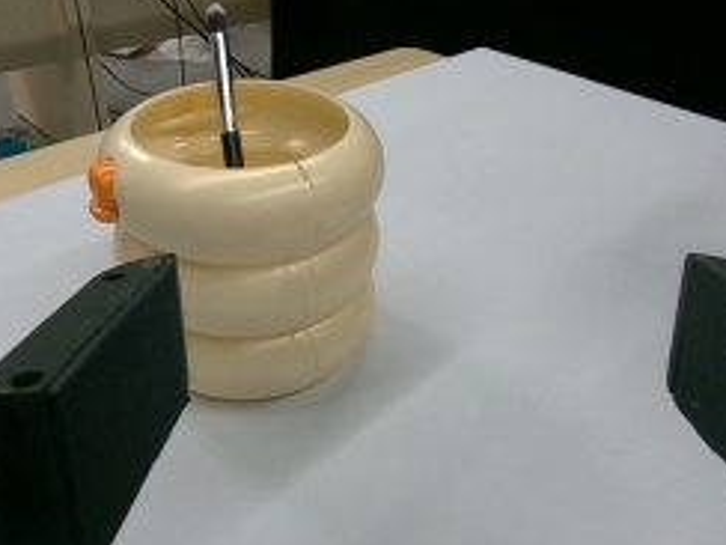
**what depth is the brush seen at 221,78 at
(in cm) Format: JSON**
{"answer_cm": 24.7}

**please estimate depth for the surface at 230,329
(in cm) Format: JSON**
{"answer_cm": 22.7}

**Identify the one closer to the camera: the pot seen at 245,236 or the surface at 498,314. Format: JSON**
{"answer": "pot seen at 245,236"}

